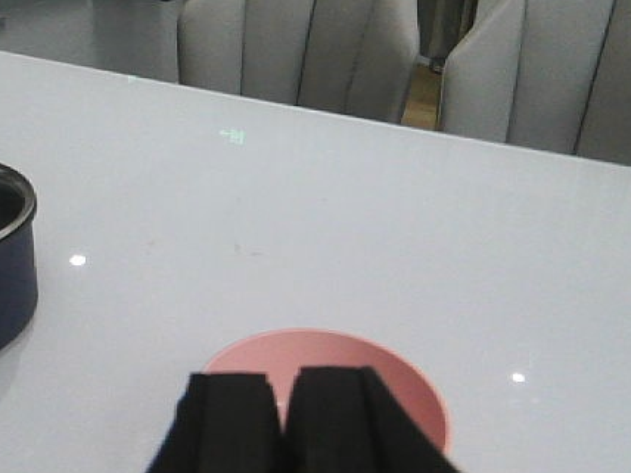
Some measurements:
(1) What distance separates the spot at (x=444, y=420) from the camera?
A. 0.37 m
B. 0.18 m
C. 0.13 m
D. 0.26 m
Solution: A
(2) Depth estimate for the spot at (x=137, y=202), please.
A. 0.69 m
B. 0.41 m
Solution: A
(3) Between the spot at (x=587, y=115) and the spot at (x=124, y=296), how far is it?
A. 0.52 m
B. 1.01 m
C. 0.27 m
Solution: B
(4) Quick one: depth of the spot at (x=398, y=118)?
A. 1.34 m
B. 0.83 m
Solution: A
